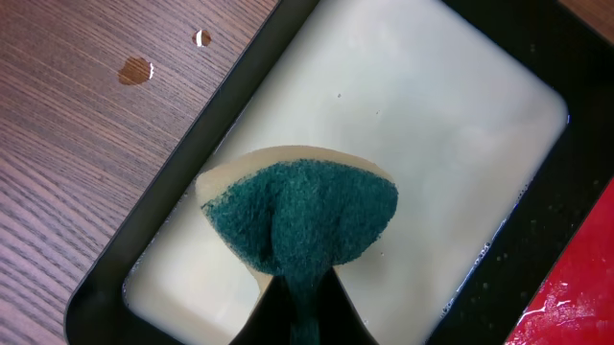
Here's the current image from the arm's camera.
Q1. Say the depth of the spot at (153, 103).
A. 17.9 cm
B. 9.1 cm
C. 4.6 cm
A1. A.

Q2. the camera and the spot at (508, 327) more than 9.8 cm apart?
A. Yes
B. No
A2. A.

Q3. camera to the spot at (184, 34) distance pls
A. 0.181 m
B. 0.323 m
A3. A.

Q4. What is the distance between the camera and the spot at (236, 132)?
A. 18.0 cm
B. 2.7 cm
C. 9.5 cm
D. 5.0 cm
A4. A.

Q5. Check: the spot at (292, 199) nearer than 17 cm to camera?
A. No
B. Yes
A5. B.

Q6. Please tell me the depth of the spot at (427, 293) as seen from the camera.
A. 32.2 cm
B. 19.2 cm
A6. B.

